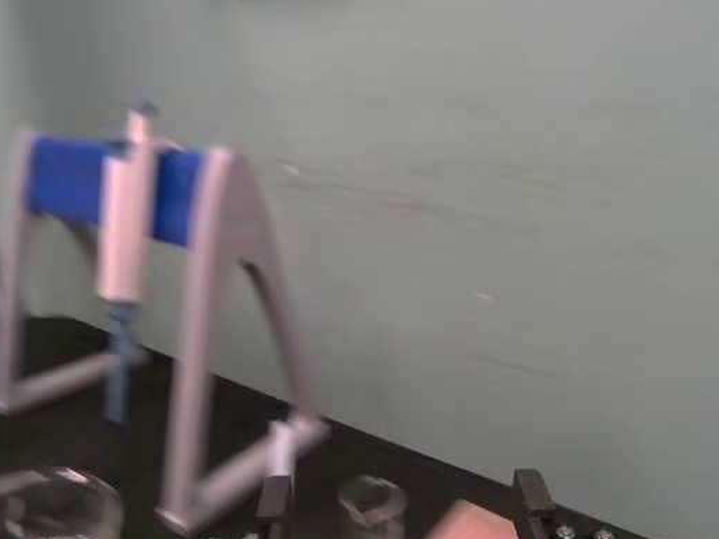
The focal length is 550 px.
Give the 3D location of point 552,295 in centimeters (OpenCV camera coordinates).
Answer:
(23.1, 3.1, 65.4)

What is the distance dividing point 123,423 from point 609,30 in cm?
62.2

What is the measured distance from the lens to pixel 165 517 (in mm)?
407

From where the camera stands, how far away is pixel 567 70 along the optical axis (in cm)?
58.4

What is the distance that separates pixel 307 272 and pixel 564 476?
1.555 ft

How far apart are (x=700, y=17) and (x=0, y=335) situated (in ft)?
2.405

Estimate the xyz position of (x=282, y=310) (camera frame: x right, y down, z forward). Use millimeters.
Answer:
(-62, 34, 448)

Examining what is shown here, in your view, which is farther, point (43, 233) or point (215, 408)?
point (43, 233)

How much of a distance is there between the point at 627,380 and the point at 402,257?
1.057ft

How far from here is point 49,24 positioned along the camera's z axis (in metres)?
1.093

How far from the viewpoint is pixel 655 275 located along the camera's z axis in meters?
0.583

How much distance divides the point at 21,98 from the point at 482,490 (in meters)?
1.276

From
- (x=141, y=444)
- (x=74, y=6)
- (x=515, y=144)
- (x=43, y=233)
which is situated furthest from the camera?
(x=43, y=233)

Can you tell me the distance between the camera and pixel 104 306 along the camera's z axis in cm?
130.9

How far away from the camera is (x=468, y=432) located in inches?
30.66

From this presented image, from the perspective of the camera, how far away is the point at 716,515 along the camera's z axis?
60.6cm

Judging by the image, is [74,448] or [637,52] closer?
[74,448]

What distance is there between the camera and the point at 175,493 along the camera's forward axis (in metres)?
0.401

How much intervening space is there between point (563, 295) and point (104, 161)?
0.504 m

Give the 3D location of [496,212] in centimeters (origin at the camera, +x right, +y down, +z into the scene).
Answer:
(16.6, -6.8, 66.9)

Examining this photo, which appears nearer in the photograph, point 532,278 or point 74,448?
point 74,448

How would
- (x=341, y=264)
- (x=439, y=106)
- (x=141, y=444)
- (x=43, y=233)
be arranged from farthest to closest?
(x=43, y=233) > (x=341, y=264) > (x=439, y=106) > (x=141, y=444)

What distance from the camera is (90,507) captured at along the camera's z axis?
0.949 feet
